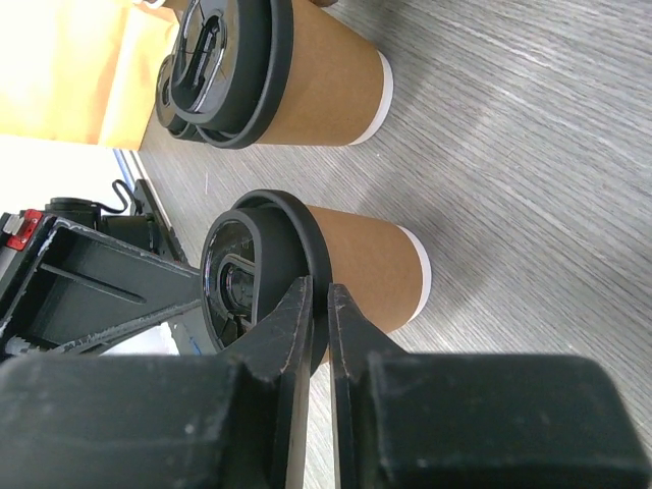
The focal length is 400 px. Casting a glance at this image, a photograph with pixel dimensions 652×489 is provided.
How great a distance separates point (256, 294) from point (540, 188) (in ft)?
0.433

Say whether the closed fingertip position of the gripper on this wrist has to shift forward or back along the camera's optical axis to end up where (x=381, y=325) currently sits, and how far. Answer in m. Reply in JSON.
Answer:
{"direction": "forward", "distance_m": 0.042}

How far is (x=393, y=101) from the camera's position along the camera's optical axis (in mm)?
237

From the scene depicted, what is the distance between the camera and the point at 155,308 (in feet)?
0.663

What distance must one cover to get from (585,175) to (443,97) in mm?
83

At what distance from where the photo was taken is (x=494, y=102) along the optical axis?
191 mm

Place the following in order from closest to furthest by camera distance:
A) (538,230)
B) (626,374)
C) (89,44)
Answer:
(626,374), (538,230), (89,44)

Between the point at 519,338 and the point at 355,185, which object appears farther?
the point at 355,185

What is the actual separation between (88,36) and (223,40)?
36.9 centimetres

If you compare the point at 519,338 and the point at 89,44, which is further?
the point at 89,44

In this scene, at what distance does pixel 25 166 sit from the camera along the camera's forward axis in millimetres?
693

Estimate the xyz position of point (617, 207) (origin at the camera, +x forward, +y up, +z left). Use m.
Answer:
(0.155, 0.014, -0.114)

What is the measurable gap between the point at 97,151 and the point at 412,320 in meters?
0.735

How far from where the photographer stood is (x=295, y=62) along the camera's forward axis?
0.175 metres

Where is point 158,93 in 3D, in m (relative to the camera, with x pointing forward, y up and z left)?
(0.415, 0.158, 0.177)

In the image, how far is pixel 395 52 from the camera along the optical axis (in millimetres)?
234

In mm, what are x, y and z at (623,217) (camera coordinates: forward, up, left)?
(154, 10, -116)

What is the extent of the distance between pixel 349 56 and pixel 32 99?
1.502 feet

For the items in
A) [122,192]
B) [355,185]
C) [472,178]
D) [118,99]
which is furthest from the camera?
[122,192]

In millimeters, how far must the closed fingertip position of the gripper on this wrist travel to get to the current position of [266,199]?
49

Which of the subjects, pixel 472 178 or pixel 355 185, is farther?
pixel 355 185

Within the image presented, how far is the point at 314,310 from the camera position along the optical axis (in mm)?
144

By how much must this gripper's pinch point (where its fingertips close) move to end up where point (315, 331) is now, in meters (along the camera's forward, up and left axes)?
(-0.005, -0.014, 0.002)

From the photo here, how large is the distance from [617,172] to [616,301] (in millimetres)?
51

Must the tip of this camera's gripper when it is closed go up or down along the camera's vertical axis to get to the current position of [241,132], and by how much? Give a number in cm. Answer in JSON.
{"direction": "up", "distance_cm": 7.0}

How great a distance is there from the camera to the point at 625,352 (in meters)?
0.155

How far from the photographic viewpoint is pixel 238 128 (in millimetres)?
193
